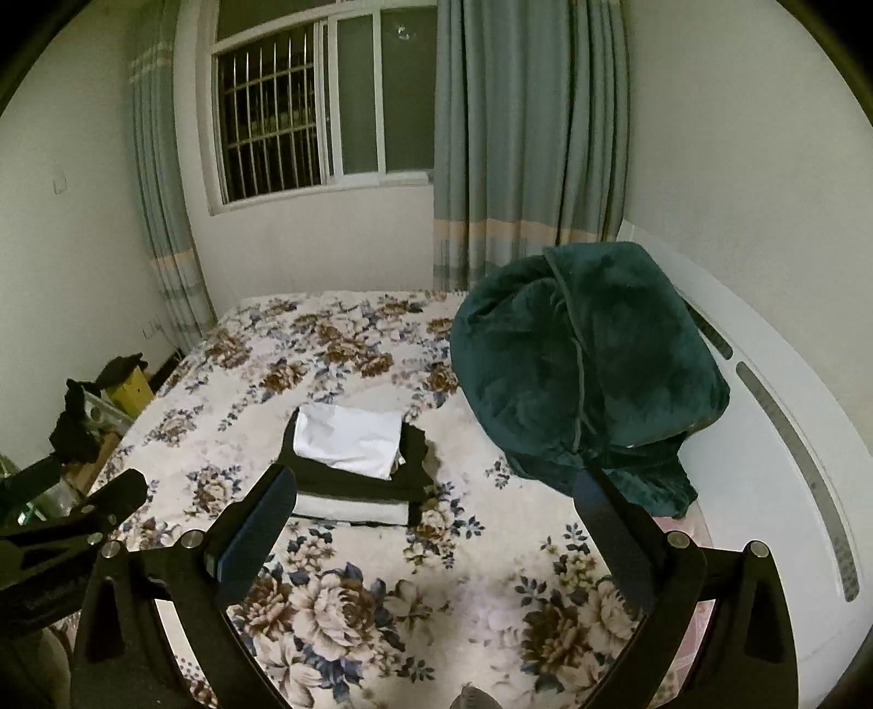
Input: How far back from the lens is the bundled dark green blanket?
a. 21 inches b. 14 inches c. 53 inches d. 34 inches
Output: d
Input: Can you measure the floral bed cover at pixel (498,594) to the bundled dark green blanket at pixel (580,355)?
a. 35 inches b. 25 inches
Output: b
Input: 20 inches of clearance, enough for the white garment at pixel (359,442)?
a. No b. Yes
Output: b
